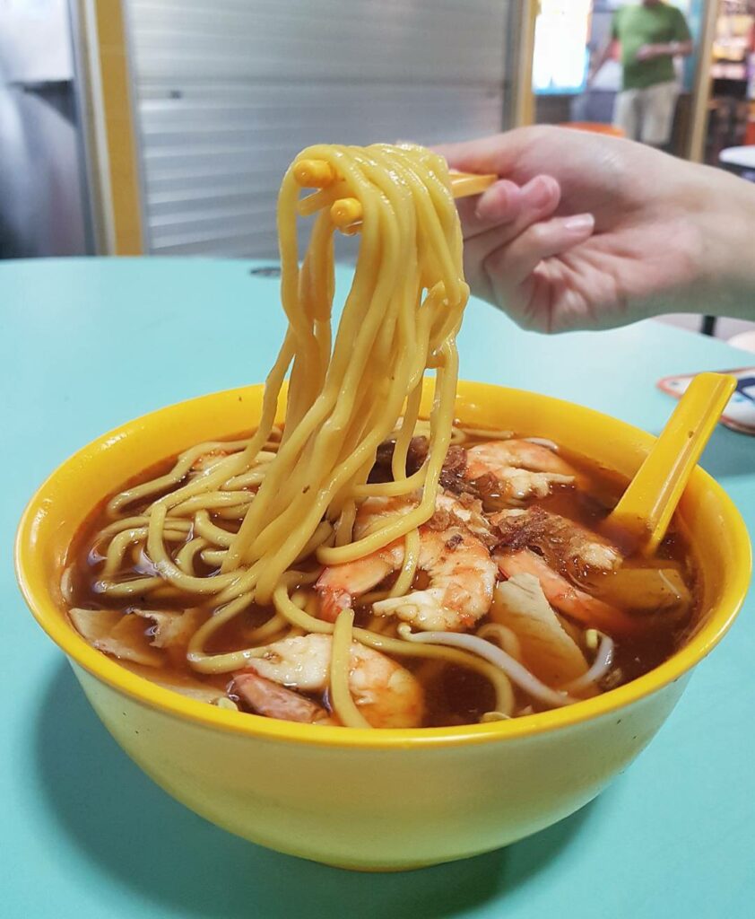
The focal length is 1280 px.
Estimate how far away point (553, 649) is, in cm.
31.2
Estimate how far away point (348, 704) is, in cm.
29.1
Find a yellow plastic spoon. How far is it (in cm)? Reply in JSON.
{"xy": [671, 463], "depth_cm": 35.5}
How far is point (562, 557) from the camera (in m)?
0.345
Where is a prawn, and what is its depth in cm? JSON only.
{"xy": [313, 677], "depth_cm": 30.0}
